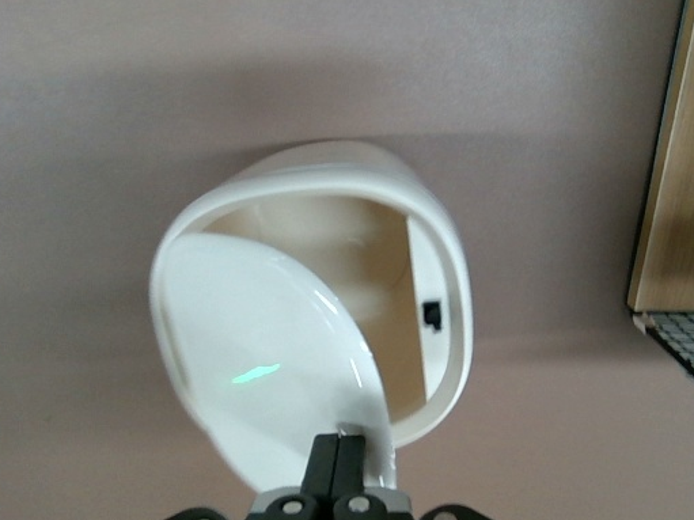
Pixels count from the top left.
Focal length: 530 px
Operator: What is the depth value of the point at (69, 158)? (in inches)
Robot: approximately 13.3 inches
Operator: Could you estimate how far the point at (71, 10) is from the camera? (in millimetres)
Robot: approximately 308 millimetres
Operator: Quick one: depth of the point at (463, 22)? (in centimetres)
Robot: approximately 29.9 centimetres
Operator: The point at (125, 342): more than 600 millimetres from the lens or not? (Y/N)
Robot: N
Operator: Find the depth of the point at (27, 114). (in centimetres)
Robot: approximately 33.0 centimetres
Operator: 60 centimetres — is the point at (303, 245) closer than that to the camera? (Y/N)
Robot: Y
